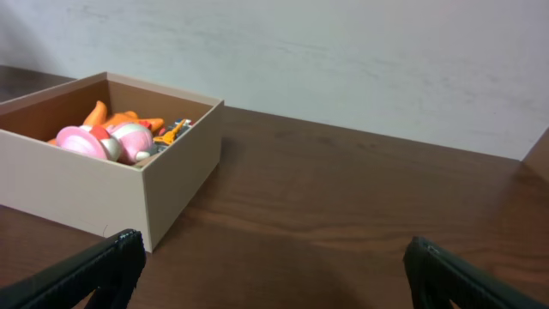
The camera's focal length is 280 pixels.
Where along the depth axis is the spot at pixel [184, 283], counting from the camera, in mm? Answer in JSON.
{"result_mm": 254}

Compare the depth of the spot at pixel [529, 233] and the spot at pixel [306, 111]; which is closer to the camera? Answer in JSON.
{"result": "spot at pixel [529, 233]"}

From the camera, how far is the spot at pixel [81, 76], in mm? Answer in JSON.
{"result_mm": 629}

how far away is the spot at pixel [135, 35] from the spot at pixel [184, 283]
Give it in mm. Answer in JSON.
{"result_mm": 522}

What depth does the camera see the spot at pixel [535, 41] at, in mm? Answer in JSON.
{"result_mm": 508}

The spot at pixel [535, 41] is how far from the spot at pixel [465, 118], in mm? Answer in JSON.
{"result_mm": 170}

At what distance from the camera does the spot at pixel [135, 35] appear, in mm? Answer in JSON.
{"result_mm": 570}

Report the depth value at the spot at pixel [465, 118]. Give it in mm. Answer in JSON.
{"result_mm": 591}

